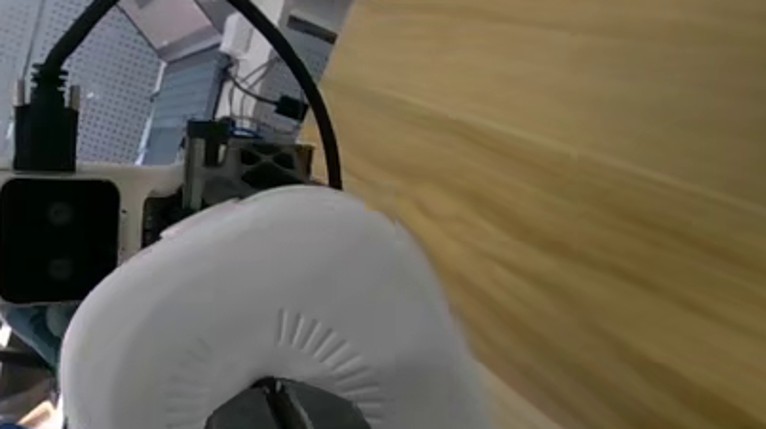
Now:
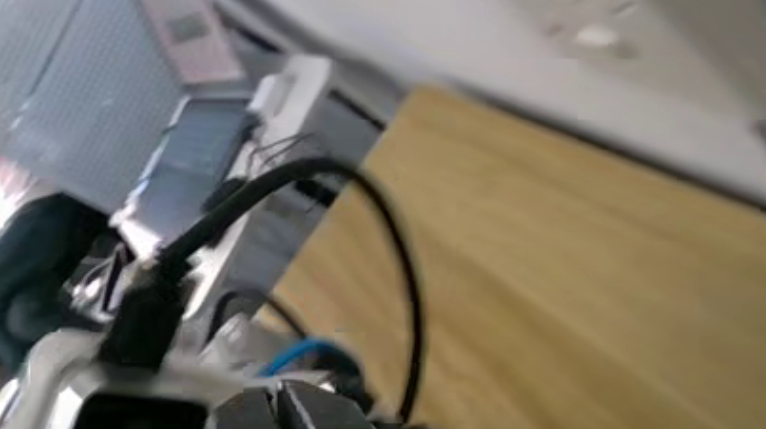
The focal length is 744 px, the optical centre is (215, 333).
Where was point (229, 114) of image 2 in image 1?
[204, 64]
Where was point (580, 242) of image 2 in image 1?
[529, 63]
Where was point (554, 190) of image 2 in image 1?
[498, 26]
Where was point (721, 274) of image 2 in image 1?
[653, 46]
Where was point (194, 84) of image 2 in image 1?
[167, 46]
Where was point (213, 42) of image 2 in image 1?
out of view
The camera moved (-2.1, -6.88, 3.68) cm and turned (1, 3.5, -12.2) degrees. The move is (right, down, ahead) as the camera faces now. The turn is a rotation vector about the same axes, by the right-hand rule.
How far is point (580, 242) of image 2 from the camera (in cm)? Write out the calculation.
Match in image 1: (529, 63)
Lens distortion: small
With the camera's turn undone = (529, 63) rotated by (-1, -3.5, 12.2) degrees = (522, 149)
Disparity in y = 149 − 242 = -93 px
Pixels from centre = 149 − 333 = -184 px
Depth = (focal length × move down − pixels from centre × move ahead) / disparity = (744 × (-6.88) − (-184) × 3.68) / (-93) = (-5118.72 − (-677.12)) / (-93) = -4441.6 / (-93) = 47.8 cm
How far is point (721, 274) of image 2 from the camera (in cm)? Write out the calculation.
Match in image 1: (653, 46)
Lens distortion: too large to triangulate
Depth by eye ≈ 38.6 cm
